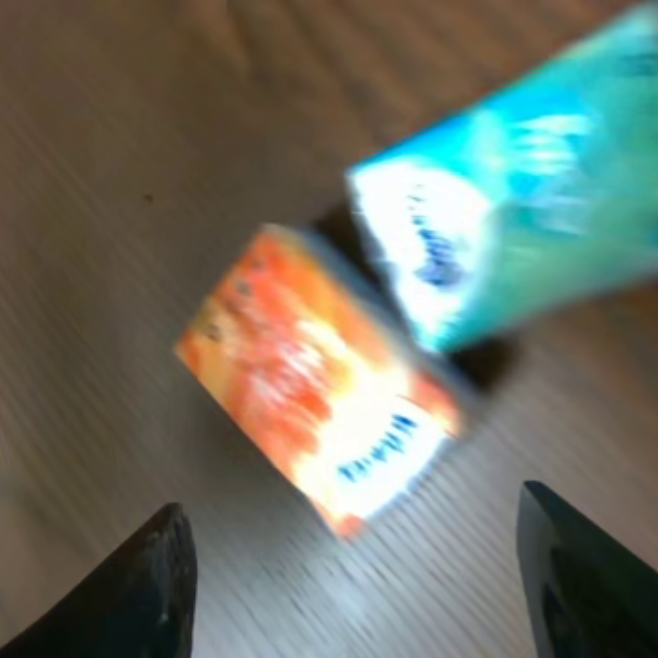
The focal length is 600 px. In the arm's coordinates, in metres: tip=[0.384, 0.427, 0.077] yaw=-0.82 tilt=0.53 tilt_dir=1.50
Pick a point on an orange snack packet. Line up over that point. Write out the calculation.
Orange snack packet: at (329, 392)
Spot straight below the gripper: (417, 464)
Offset right in the image ≈ -0.023 m
Offset up in the image ≈ 0.016 m
Image right, in the arm's axes = (cos(yaw), sin(yaw)) = (cos(-0.82), sin(-0.82)) = (0.682, -0.731)
Image up, in the arm's axes = (-sin(yaw), cos(yaw)) = (0.731, 0.682)
Move = offset right × image right + offset up × image up = -0.023 × (0.682, -0.731) + 0.016 × (0.731, 0.682) = (-0.004, 0.028) m
Target = tip + move = (0.384, 0.427) + (-0.004, 0.028) = (0.380, 0.455) m
Length of the move = √((-0.004)² + 0.028²) = 0.028 m
Already lined up (within 0.02 m)? 0.028 ≥ 0.02, so no
